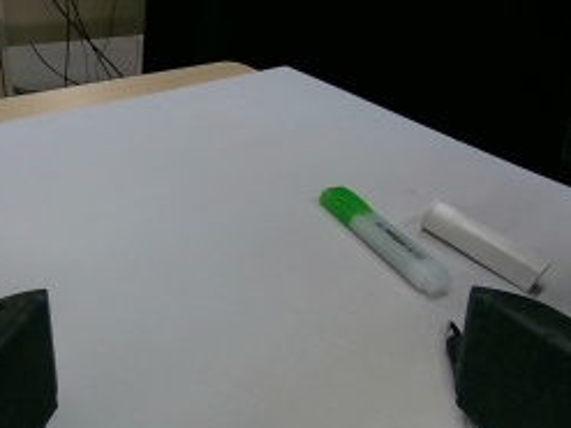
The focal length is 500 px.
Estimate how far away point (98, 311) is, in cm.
28.1
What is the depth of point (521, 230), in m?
0.416
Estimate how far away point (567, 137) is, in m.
0.279
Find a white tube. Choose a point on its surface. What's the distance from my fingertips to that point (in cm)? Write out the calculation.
Where the fingertips would meet: pixel (259, 311), depth ≈ 11.4 cm
White tube: pixel (481, 244), depth ≈ 35.7 cm
Ahead = object depth - fingertip depth = 35.7 - 11.4 = 24.3 cm
Right of the fingertips ≈ 18.0 cm
Down from the fingertips ≈ -3.2 cm
Straight-line distance = sqrt(ahead^2 + right^2 + down^2) = sqrt(24.3^2 + 18.0^2 + (-3.2)^2) = 30.4 cm
